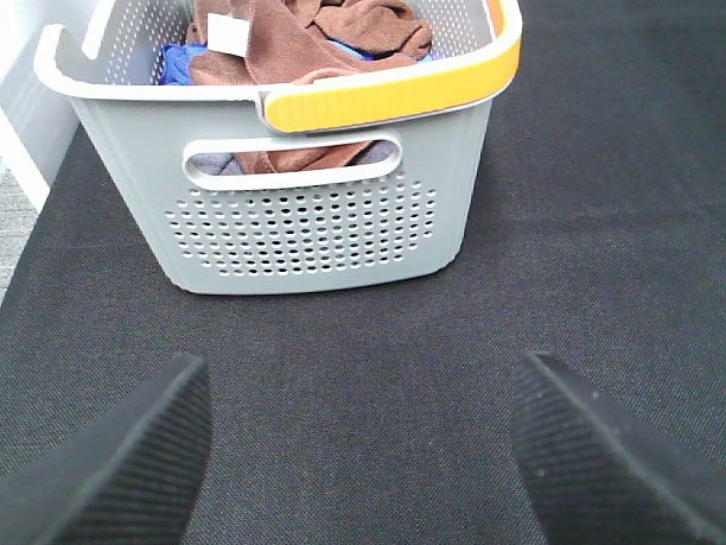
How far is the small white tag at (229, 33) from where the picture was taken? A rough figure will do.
44 centimetres
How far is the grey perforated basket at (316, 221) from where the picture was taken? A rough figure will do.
37 centimetres
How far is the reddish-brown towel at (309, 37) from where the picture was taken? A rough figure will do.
49 centimetres
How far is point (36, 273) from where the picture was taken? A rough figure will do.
46 centimetres
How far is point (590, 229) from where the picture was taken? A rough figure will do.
47 centimetres
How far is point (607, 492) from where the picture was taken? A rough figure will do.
8 centimetres
